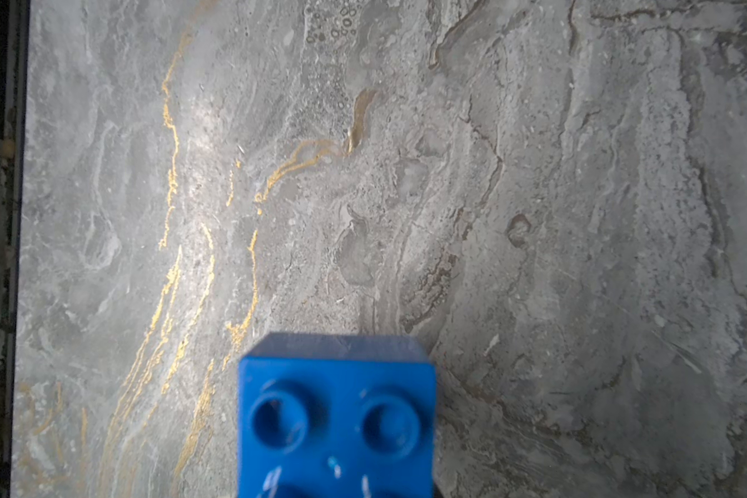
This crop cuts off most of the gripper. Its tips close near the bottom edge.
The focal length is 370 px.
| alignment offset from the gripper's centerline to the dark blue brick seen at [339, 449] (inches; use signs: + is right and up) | (0.0, 1.4) |
